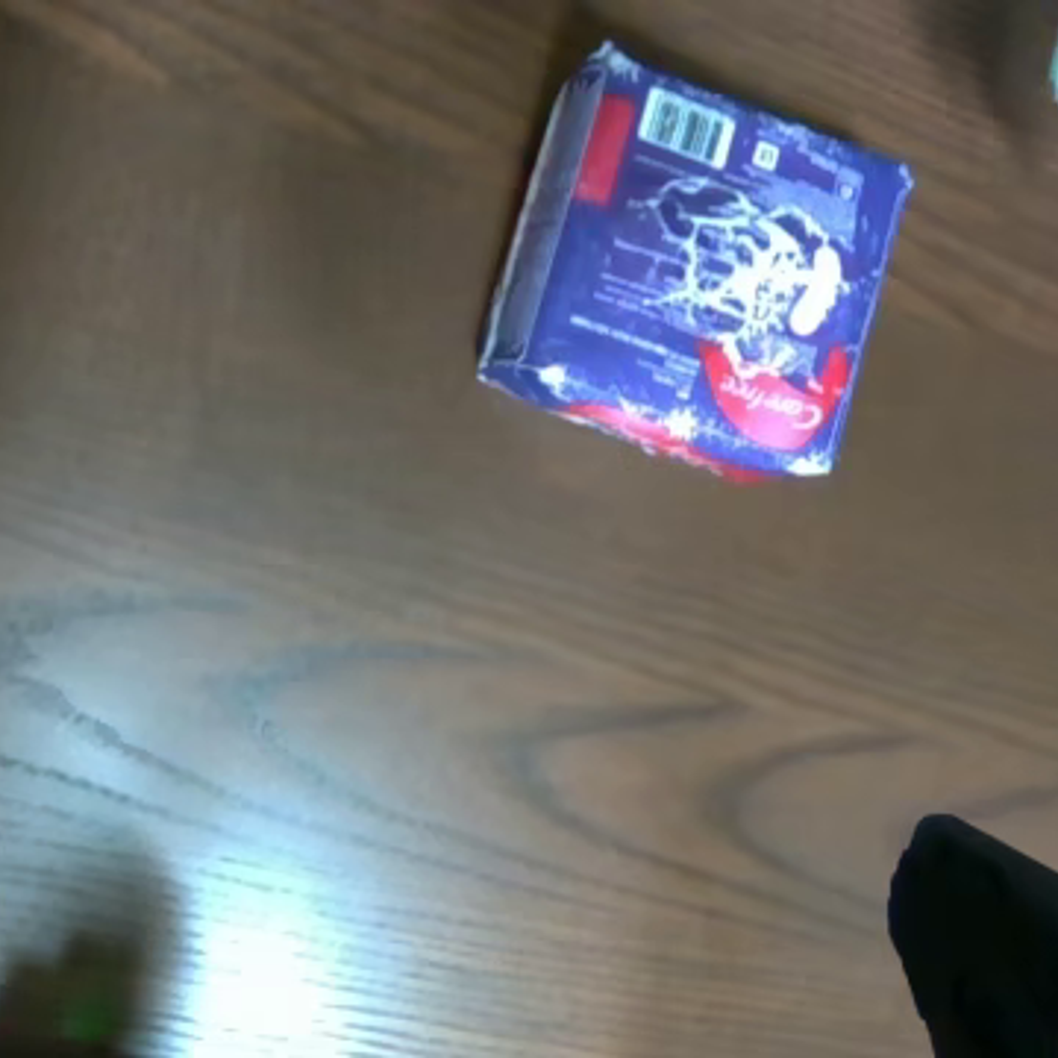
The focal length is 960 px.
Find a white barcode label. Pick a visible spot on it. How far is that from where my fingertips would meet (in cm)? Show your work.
Where the fingertips would meet: at (427, 868), depth ≈ 9.5 cm
White barcode label: at (686, 127), depth ≈ 32.7 cm
Ahead = object depth − fingertip depth = 32.7 − 9.5 = 23.2 cm
Right of the fingertips ≈ 8.7 cm
Down from the fingertips ≈ -17.2 cm
Total distance = √(ahead² + right² + down²) = √(23.2² + 8.7² + (-17.2)²) = 30.2 cm
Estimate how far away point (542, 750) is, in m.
0.392
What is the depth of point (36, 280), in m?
0.345
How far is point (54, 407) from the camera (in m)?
0.349
